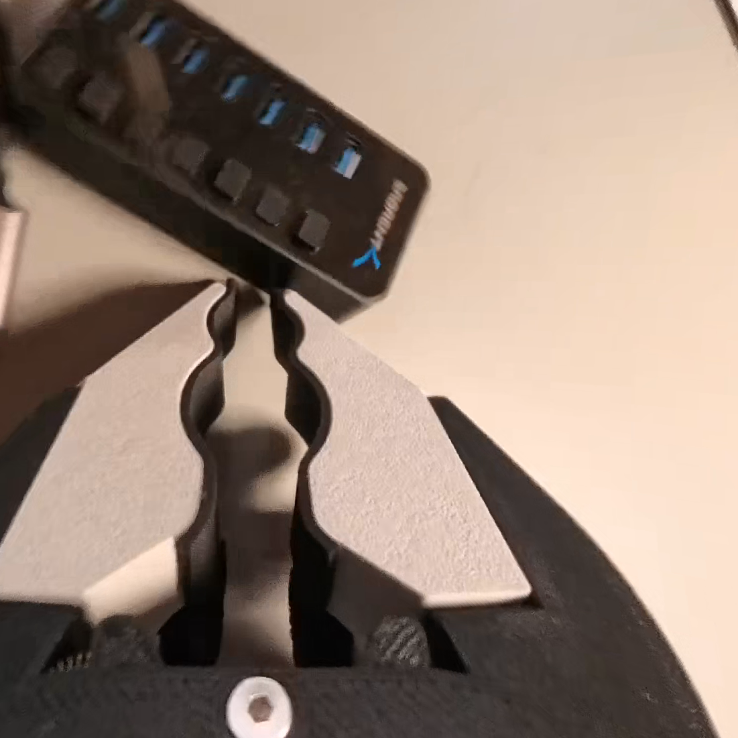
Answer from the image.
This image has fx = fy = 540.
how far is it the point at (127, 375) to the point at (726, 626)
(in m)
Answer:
about 0.23 metres
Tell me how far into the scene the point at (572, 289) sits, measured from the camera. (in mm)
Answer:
about 219 millimetres
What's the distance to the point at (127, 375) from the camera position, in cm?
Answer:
about 9 centimetres
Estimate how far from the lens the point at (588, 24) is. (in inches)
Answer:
about 10 inches
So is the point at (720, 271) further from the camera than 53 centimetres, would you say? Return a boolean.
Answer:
false
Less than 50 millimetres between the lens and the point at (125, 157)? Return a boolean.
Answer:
false
